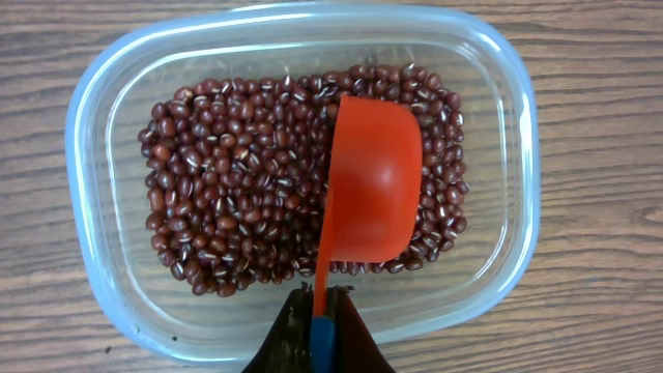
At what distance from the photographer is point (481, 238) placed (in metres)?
0.203

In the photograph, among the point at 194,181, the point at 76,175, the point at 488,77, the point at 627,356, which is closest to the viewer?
the point at 76,175

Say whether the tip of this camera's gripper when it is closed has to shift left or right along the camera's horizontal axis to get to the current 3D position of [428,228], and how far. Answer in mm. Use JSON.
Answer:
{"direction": "right", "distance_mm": 45}

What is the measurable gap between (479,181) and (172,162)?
16.6 cm

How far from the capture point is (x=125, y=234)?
0.174 metres

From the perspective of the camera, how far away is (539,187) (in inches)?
7.96

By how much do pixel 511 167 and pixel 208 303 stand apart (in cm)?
19.2

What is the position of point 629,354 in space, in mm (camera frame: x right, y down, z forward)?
(204, 115, 227)

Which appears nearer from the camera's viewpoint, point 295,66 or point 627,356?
point 295,66

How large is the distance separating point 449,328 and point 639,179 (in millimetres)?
158

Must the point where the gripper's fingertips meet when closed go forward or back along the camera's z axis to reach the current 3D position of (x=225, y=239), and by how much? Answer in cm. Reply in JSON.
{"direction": "forward", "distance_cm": 4.7}

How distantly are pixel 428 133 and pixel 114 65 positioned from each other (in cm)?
12.0

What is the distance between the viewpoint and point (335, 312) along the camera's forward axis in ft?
0.255

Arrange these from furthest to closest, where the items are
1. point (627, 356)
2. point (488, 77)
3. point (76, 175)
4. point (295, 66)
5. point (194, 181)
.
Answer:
1. point (627, 356)
2. point (488, 77)
3. point (295, 66)
4. point (194, 181)
5. point (76, 175)

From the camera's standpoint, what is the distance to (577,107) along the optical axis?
0.205 meters

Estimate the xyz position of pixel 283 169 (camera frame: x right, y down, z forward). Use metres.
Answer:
(-0.020, -0.007, 0.146)

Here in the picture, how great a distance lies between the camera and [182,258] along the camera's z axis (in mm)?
136

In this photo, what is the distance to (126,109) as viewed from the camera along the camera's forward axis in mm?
168

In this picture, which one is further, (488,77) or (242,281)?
(488,77)

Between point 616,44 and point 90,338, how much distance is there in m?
0.348

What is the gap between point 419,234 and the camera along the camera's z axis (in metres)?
0.153

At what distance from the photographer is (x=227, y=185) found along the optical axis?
0.457 feet

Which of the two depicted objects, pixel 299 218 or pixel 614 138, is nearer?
pixel 299 218

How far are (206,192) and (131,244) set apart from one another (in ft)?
0.241

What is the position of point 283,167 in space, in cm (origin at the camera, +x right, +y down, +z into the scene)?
(-2.0, -0.8, 14.6)

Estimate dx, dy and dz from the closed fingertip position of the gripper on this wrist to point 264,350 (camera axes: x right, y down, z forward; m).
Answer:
(-0.011, -0.005, -0.034)

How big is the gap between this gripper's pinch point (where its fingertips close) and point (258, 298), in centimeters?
10.4
